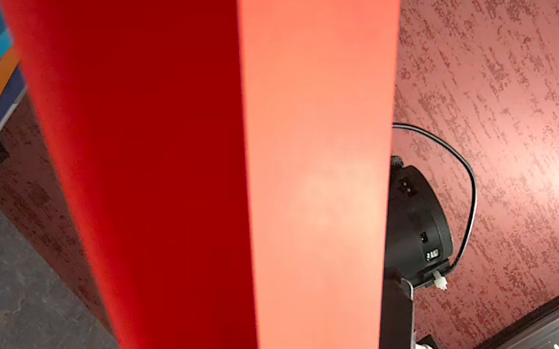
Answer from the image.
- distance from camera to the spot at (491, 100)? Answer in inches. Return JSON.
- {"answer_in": 28.5}
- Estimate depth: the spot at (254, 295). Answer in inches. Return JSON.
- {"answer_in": 2.6}
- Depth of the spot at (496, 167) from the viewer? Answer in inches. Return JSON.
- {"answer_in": 29.2}
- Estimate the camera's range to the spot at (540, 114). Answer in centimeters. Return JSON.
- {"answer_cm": 72.6}
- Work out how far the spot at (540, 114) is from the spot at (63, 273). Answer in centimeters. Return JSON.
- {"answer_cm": 82.9}
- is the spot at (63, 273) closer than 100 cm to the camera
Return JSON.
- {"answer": true}
